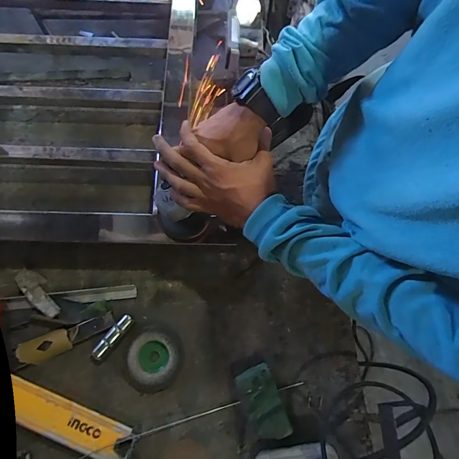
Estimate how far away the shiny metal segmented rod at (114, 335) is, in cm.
52.0
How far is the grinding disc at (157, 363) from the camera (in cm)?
50.9
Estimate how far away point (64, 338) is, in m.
0.508
